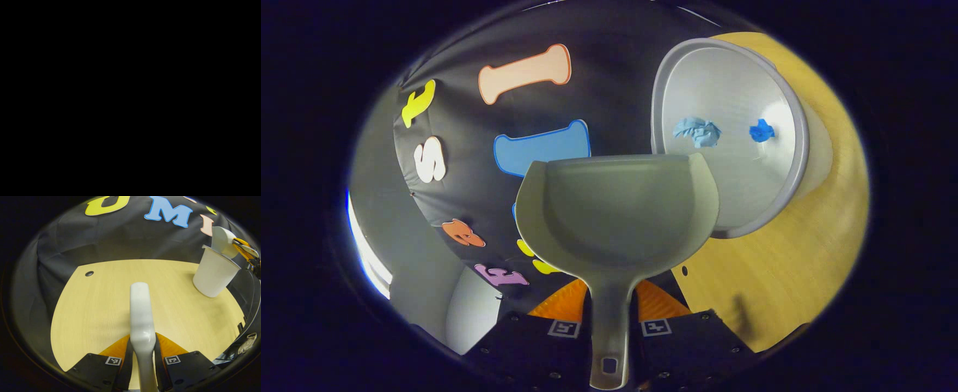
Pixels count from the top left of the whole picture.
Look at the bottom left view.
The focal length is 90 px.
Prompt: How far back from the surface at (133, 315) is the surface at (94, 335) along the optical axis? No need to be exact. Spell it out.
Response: Five inches

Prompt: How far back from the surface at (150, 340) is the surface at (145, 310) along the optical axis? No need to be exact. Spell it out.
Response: One inch

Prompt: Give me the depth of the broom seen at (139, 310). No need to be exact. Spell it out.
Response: Five inches

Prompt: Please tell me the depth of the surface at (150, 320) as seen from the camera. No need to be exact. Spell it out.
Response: Five inches

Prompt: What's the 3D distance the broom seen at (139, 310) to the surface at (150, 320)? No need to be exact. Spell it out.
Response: One inch

